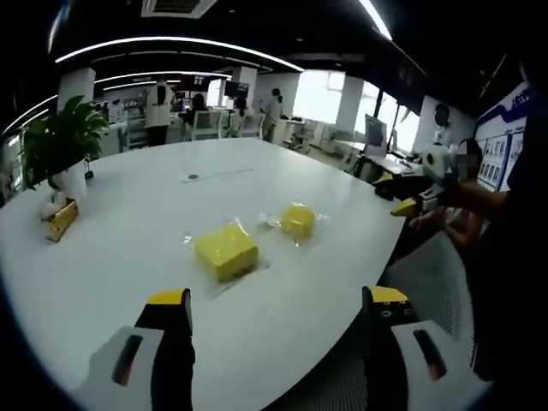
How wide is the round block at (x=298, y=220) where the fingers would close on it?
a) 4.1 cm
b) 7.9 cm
b) 7.9 cm
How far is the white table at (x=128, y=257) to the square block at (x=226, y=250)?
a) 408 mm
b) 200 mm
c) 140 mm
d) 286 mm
b) 200 mm
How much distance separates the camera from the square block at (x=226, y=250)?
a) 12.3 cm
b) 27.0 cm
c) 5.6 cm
b) 27.0 cm
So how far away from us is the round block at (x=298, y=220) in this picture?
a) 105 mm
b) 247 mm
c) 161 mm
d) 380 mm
d) 380 mm
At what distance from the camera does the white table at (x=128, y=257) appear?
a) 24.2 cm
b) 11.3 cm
a) 24.2 cm
